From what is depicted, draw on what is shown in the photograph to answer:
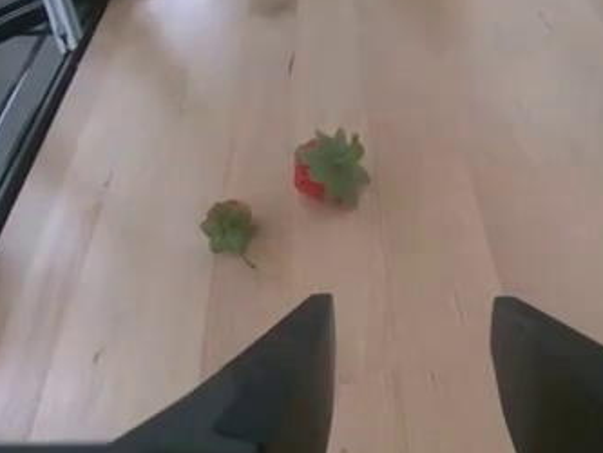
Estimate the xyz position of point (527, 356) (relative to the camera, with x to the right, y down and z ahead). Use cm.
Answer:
(3.4, 1.9, 8.4)

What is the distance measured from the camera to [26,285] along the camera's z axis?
37.9cm

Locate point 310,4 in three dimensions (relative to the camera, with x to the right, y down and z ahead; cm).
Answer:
(0.8, -17.3, 46.1)

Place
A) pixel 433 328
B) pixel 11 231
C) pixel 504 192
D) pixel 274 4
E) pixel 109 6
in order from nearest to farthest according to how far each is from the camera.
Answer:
pixel 433 328, pixel 504 192, pixel 11 231, pixel 274 4, pixel 109 6

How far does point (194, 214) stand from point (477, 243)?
171 mm

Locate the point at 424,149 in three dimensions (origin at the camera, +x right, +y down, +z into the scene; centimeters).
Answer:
(6.5, -4.0, 30.1)

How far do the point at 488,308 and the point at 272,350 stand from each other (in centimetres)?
16.7

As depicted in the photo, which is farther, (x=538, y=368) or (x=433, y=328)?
(x=433, y=328)

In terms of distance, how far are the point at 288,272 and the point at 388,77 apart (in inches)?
5.71

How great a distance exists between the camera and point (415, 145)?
0.31m

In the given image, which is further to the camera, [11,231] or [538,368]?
[11,231]

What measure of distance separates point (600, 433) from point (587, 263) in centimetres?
17.5

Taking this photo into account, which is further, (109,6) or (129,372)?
(109,6)

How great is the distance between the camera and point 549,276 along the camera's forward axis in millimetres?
224

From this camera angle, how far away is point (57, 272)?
373 mm

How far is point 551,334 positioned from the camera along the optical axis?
0.271 feet

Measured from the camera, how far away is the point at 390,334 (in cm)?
24.1

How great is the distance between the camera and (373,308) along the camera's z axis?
0.25m

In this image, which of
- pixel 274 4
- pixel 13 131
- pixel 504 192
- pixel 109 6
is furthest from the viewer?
pixel 109 6

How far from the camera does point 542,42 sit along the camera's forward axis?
0.32 metres

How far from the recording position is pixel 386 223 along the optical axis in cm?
28.0

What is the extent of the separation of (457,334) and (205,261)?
0.484 ft

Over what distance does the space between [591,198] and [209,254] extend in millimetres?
193
